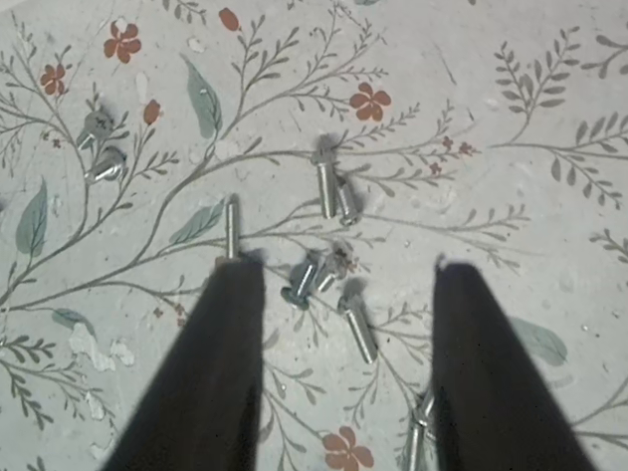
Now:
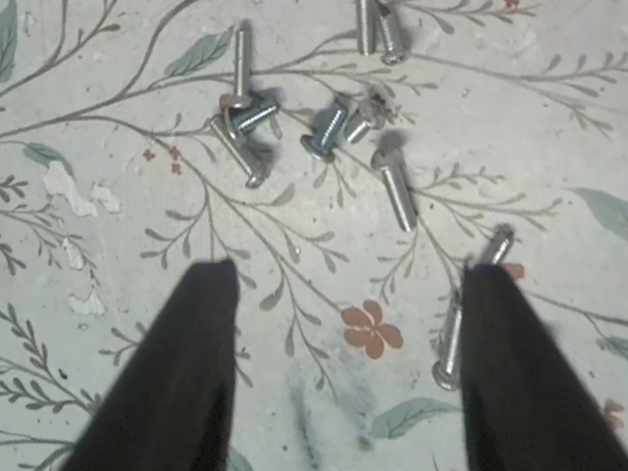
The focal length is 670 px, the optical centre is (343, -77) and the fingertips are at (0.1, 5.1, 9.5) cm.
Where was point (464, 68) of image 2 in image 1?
[405, 224]
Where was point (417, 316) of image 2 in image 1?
[384, 437]
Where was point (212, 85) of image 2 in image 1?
[209, 249]
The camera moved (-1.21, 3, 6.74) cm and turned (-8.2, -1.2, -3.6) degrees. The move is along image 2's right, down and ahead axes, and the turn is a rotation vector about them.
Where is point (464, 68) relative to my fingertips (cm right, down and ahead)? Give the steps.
In image 1: (405, 224)
Lens distortion: small
Corrected for the turn = (405, 224) rotated by (8.2, 1.2, 3.6) degrees = (400, 119)
Disparity in x = 400 − 464 = -64 px
Pixels from centre = 400 − 343 = 57 px
Depth = (focal length × move right − pixels from centre × move ahead) ÷ disparity = (670 × (-1.21) − 57 × 6.74) ÷ (-64) = (-810.7 − 384.18) ÷ (-64) = -1194.88 ÷ (-64) = 18.7 cm
Right of the camera ≈ 3.4 cm
Down from the camera ≈ 3.8 cm
From the fingertips = (right, down, depth) − fingertips = (3.4, 3.8, 18.7) − (0.1, 5.1, 9.5) = (3.3, -1.3, 9.2) cm
Between the fingers? no
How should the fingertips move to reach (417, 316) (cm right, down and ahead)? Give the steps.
In image 1: (384, 437)
Lens distortion: small
Corrected for the turn = (384, 437) rotated by (8.2, 1.2, 3.6) degrees = (367, 301)
Disparity in x = 367 − 417 = -50 px
Pixels from centre = 367 − 343 = 24 px
Depth = (focal length × move right − pixels from centre × move ahead) ÷ disparity = (670 × (-1.21) − 24 × 6.74) ÷ (-50) = (-810.7 − 161.76) ÷ (-50) = -972.46 ÷ (-50) = 19.4 cm
Right of the camera ≈ 2.2 cm
Down from the camera ≈ 10.6 cm
From the fingertips = (right, down, depth) − fingertips = (2.2, 10.6, 19.4) − (0.1, 5.1, 9.5) = (2.1, 5.5, 9.9) cm
Between the fingers? no
